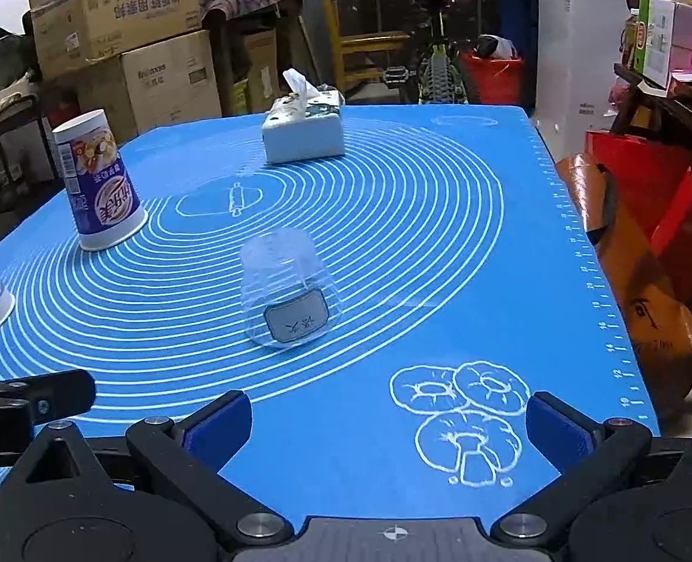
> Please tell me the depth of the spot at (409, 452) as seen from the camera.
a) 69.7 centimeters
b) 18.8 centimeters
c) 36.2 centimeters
b) 18.8 centimeters
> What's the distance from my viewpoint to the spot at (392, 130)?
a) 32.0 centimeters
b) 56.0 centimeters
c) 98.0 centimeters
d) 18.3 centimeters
b) 56.0 centimeters
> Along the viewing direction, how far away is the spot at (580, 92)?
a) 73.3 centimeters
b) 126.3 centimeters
b) 126.3 centimeters
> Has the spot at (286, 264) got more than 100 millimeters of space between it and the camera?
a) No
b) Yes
b) Yes
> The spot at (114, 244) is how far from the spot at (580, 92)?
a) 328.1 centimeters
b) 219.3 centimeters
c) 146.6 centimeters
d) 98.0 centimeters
c) 146.6 centimeters
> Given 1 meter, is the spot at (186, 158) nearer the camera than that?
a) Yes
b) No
a) Yes
